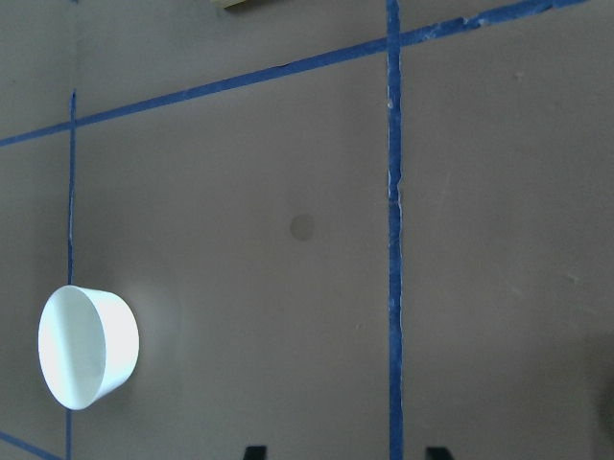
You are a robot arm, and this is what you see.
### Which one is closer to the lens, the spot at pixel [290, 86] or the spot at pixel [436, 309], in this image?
the spot at pixel [436, 309]

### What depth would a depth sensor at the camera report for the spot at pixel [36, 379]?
about 551 millimetres

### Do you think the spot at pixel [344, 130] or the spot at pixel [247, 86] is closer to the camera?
the spot at pixel [344, 130]

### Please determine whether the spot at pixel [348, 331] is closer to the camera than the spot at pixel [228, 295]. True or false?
true

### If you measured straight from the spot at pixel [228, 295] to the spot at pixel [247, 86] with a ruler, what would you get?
about 184 millimetres

